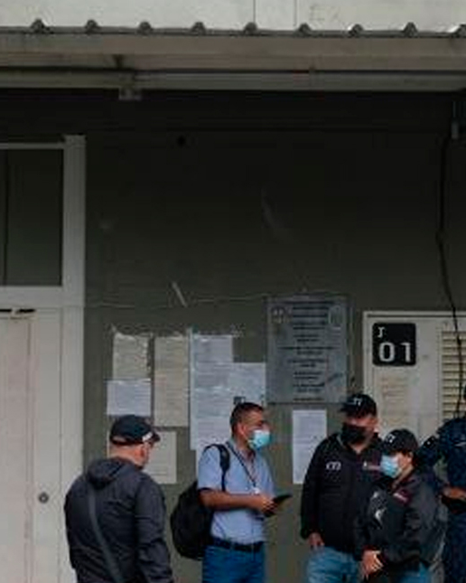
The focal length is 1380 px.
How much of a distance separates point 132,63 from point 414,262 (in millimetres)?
2451

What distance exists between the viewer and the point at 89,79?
802cm

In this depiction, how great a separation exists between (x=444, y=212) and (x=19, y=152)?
279 centimetres

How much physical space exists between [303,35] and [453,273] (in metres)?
2.58

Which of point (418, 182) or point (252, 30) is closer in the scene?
point (252, 30)

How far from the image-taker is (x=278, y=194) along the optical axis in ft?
29.5

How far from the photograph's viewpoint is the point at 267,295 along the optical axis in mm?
8928

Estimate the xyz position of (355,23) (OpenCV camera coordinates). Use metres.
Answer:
(0.86, -1.88, 9.62)

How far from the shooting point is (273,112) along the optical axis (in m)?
8.99

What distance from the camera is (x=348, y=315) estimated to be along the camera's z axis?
29.4 ft

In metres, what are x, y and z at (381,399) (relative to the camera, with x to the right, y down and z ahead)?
(0.96, 0.69, 8.96)

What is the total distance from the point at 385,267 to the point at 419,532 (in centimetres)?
230

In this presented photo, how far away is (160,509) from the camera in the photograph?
6026mm

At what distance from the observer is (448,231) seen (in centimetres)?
898

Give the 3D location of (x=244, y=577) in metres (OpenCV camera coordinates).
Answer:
(0.06, 1.57, 7.68)

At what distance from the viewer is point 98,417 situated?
29.2 feet

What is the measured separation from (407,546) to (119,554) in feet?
5.80

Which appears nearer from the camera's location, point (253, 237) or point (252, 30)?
point (252, 30)

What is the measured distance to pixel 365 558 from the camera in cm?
721

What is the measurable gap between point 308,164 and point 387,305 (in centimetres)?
105
